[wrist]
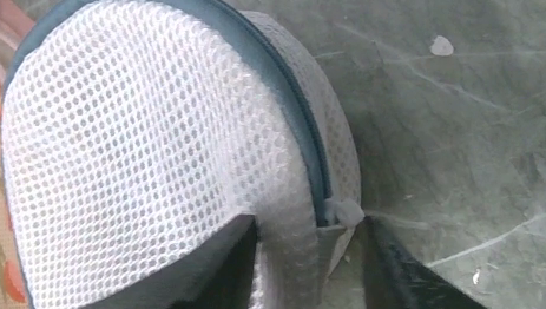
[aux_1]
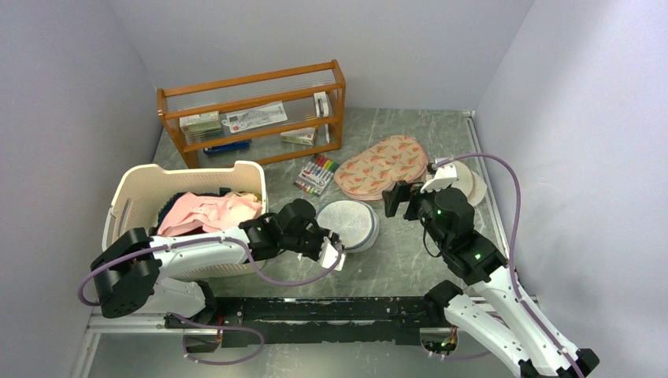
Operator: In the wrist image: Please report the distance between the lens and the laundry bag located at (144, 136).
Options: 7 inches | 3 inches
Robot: 7 inches
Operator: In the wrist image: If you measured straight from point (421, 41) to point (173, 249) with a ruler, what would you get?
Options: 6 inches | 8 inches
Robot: 6 inches
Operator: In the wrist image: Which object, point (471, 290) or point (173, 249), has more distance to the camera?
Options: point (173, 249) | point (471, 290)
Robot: point (471, 290)
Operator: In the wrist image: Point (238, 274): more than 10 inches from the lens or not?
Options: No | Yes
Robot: No
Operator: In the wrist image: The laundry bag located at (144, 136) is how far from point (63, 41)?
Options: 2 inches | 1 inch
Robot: 2 inches
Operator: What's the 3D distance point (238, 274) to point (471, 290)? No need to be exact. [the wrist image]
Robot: 5 inches
